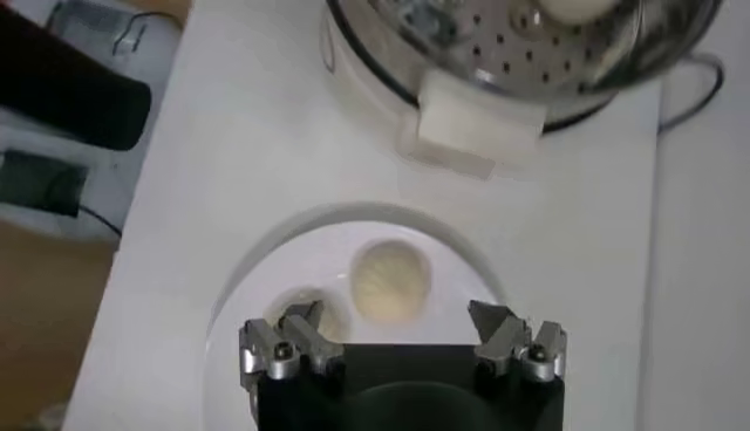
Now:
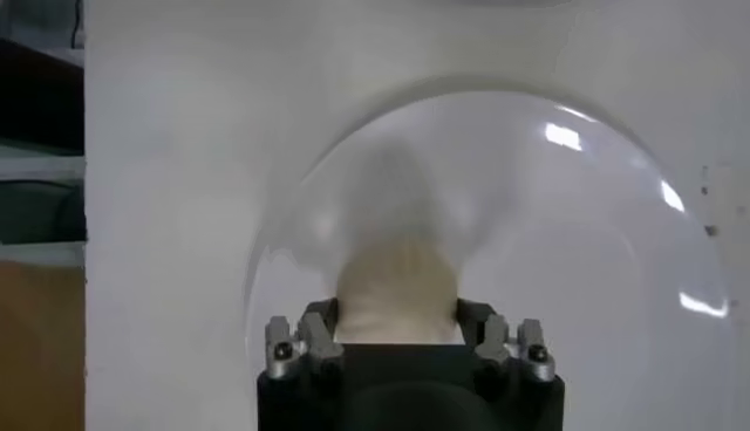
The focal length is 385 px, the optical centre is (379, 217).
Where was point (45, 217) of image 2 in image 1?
[41, 188]
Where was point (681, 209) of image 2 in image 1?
hidden
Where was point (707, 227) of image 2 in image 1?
hidden
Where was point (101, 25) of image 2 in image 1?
[168, 111]
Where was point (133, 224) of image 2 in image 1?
[151, 246]
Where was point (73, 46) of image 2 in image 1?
[113, 51]
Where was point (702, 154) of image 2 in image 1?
[531, 290]
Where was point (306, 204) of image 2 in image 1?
[270, 265]
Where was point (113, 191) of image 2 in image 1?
[144, 221]
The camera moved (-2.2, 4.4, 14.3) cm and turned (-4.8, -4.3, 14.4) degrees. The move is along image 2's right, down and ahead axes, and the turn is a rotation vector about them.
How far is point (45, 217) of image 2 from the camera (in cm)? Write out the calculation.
Same point in image 1: (41, 188)
Lens distortion: small
Corrected for the turn = (41, 188) rotated by (4.8, 4.3, -14.4) degrees = (88, 235)
Disparity in x = 88 - 45 = 43 px
Pixels from centre = 88 - 379 = -291 px
Depth = (focal length * move right - pixels from centre * move ahead) / disparity = (385 * (-2.2) - (-291) * 14.3) / 43 = (-847 - (-4161.3)) / 43 = 3314.3 / 43 = 77.1 cm
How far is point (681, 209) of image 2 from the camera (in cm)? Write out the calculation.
Same point in image 1: hidden, so can't triangulate
Estimated depth: about 24.9 cm
